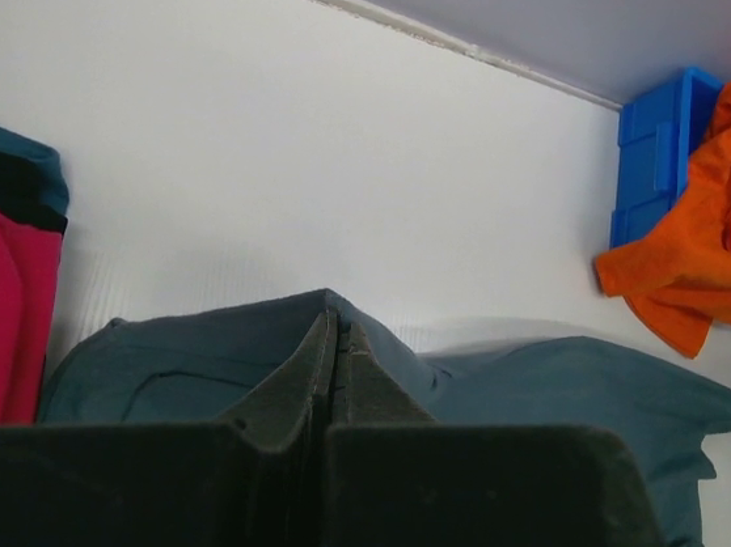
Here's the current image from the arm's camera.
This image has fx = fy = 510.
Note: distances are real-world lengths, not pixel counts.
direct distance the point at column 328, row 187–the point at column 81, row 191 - 182 millimetres
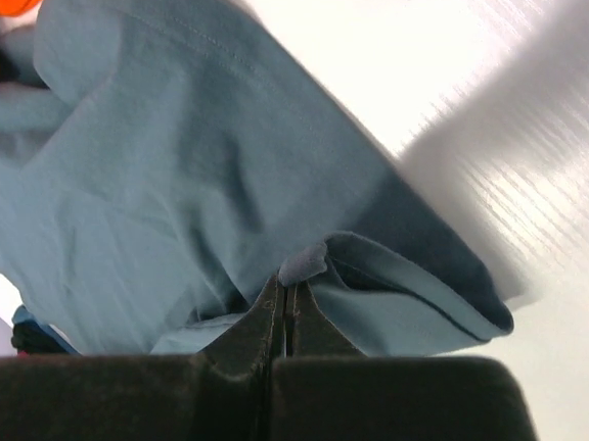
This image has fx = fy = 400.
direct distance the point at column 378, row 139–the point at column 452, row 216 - 44 millimetres
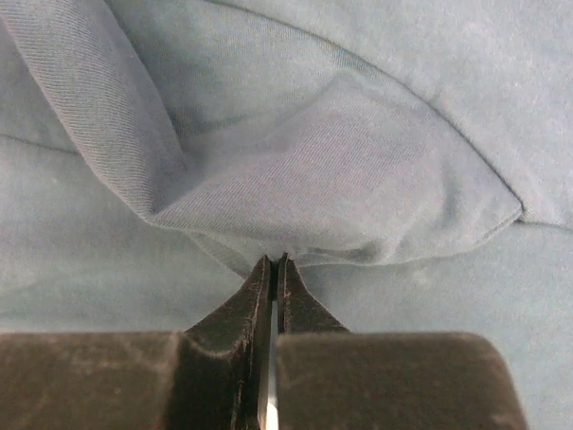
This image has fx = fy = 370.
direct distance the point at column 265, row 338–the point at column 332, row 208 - 45 millimetres
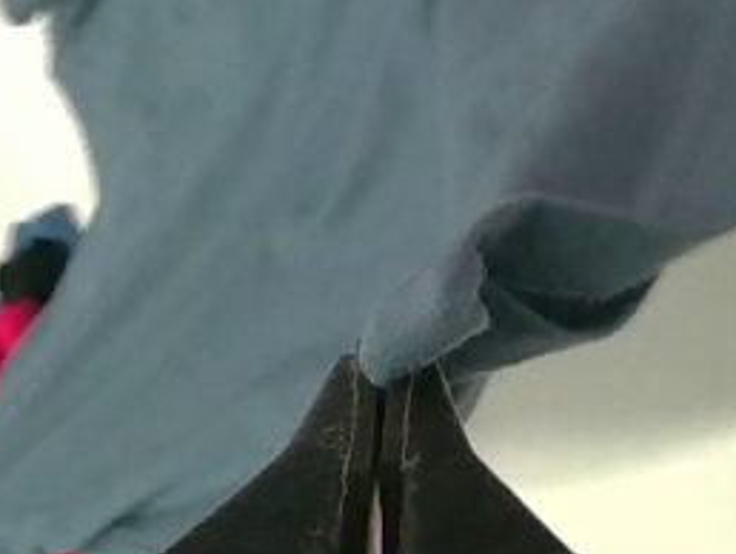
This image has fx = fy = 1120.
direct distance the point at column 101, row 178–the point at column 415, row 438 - 593 millimetres
